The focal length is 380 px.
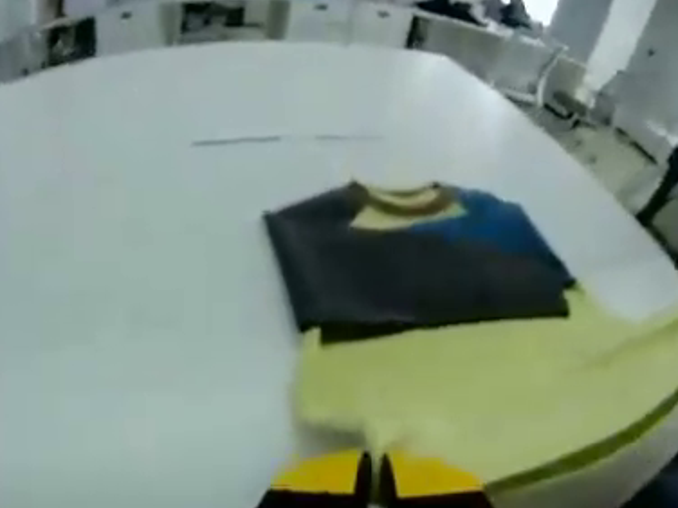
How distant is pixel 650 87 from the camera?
313.4 centimetres

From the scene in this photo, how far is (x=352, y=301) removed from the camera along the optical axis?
0.322 metres

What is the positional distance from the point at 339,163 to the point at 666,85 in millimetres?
4869

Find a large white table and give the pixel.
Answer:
(35,317)

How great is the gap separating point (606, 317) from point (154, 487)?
0.471 m

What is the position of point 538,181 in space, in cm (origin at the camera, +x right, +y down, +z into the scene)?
(33.0, -13.0, 57.4)

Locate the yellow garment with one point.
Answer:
[503, 390]

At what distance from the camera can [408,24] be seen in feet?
7.235

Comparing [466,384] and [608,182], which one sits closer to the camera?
[466,384]

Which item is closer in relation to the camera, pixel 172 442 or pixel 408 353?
pixel 172 442

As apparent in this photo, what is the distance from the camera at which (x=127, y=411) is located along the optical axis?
0.233 metres

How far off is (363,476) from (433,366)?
0.693ft

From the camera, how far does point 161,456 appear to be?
21.5 centimetres

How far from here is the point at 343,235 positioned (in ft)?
1.268

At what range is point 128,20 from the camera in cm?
163.2

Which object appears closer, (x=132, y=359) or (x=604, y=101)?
(x=132, y=359)

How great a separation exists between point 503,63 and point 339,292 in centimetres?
250.2

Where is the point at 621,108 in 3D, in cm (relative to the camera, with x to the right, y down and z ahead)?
(248.1, -139.9, 258.8)

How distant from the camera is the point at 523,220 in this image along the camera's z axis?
456mm
